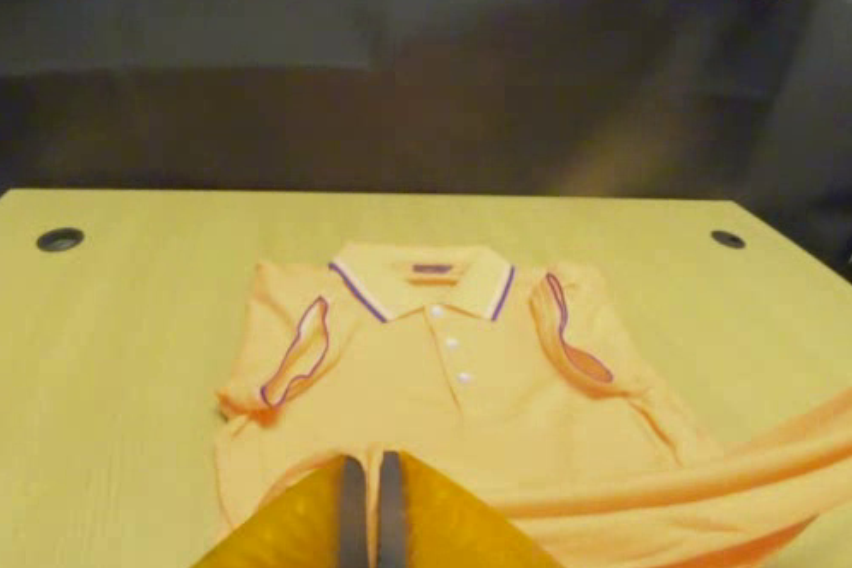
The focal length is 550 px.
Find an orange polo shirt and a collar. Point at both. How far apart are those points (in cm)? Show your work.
Orange polo shirt: at (440, 351), depth ≈ 43.3 cm
Collar: at (402, 279), depth ≈ 51.8 cm
Gap across the image ≈ 6.4 cm
Depth gap = 51.8 - 43.3 = 8.5 cm
Distance = sqrt(gap across the image^2 + depth gap^2) = sqrt(6.4^2 + 8.5^2) = 10.6 cm
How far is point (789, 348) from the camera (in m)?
0.44
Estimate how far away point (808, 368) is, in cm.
40.3
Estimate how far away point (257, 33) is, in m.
0.59
